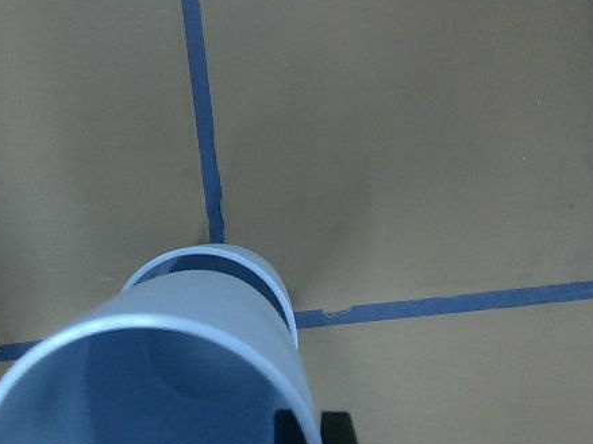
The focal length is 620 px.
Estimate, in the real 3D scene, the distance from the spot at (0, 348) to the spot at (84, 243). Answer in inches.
3.2
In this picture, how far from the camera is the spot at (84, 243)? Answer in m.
0.358
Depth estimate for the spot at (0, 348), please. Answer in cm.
36.4
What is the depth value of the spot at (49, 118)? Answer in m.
0.354
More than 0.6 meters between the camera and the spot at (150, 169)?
nope
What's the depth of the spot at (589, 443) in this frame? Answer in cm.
35.5
